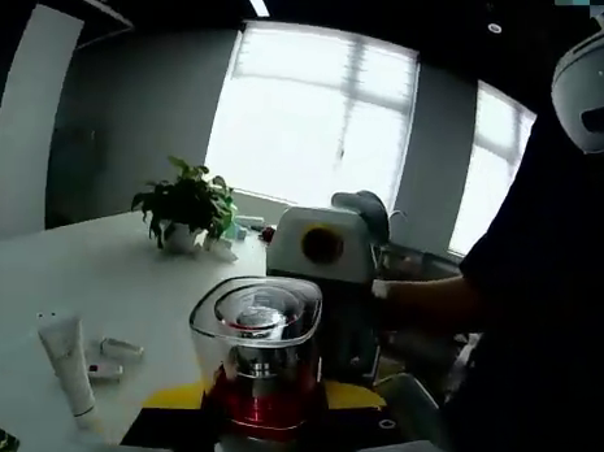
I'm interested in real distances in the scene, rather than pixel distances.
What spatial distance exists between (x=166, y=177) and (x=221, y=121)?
773mm

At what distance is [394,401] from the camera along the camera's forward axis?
0.884 ft

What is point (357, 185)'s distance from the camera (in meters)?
2.414

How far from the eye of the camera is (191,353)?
1.533 ft

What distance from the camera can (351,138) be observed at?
235.3 cm

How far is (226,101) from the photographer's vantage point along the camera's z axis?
93.94 inches

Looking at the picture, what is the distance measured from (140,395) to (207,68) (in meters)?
2.812

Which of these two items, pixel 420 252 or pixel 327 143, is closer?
pixel 420 252

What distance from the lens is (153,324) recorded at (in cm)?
51.7

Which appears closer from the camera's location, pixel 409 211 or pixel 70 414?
pixel 70 414

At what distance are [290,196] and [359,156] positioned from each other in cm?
72.5

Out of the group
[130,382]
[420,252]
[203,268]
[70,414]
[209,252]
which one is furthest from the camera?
[420,252]

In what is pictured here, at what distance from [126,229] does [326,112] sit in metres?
1.930

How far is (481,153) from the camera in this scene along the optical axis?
2177 millimetres

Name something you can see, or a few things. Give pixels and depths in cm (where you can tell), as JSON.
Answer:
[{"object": "skincare bottle", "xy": [260, 395]}, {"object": "potted plant", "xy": [186, 209], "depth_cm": 92.9}, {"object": "white tube", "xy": [69, 365], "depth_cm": 19.6}]

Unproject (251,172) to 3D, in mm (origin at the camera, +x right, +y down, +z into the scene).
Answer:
(-456, -503, 2474)

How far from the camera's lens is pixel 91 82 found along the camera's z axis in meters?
2.369

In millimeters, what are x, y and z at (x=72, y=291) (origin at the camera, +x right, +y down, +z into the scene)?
(-580, 152, 502)
